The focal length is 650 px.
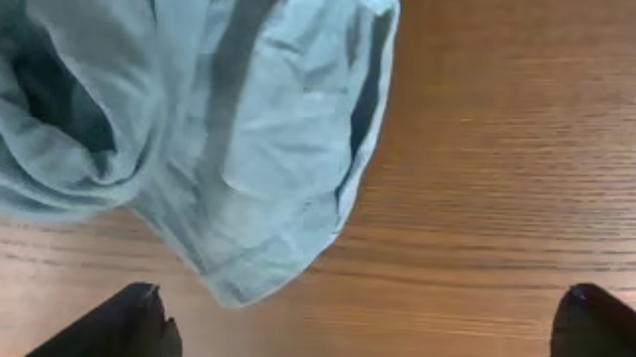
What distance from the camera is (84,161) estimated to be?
0.23 metres

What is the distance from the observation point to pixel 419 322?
306mm

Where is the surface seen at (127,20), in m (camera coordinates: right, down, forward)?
(-0.063, -0.053, 0.218)

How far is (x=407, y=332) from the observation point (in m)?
0.31

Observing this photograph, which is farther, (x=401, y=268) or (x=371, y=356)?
(x=371, y=356)

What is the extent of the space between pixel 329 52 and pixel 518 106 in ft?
0.26

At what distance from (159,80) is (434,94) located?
10.4cm

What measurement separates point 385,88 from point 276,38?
1.80 inches

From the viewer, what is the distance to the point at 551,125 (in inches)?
9.56

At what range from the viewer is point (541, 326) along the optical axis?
0.29m

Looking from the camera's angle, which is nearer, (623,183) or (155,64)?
(155,64)

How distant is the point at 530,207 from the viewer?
26.1 cm

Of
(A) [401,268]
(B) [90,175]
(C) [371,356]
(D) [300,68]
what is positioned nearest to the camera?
(D) [300,68]

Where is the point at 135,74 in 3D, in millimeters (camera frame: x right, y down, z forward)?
(-61, -35, 220)

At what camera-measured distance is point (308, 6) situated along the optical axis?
0.21 metres

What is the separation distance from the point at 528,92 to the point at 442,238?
0.08 m

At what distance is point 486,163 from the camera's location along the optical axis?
0.848 ft

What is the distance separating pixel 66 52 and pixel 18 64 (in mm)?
52

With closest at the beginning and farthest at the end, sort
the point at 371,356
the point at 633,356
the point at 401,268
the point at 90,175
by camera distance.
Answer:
the point at 633,356
the point at 90,175
the point at 401,268
the point at 371,356

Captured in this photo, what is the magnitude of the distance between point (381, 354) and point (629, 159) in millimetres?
153

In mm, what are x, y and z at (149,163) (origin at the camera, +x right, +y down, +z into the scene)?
(-60, -6, 236)

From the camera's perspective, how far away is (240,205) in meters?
0.24

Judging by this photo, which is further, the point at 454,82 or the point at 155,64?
the point at 454,82
